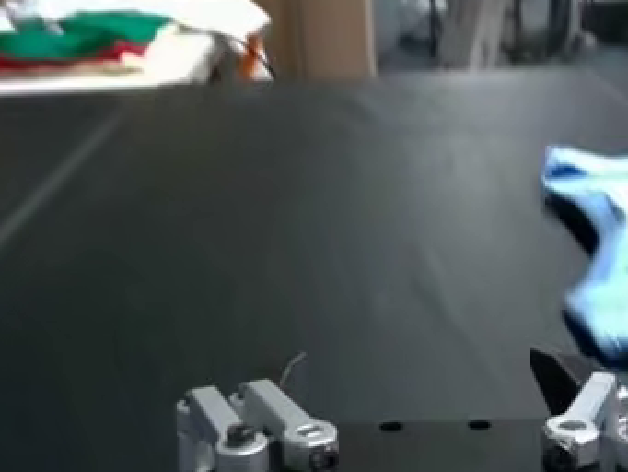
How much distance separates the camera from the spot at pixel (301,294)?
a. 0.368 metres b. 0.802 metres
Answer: a.
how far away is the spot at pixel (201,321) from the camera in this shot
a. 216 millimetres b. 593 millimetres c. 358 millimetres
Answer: c.
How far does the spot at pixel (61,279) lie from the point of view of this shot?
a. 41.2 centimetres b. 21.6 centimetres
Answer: a.
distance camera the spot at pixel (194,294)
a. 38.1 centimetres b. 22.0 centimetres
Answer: a.
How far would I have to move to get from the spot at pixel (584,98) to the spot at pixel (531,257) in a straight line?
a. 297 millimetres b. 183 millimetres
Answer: a.
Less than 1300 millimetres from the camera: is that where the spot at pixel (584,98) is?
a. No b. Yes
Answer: b.
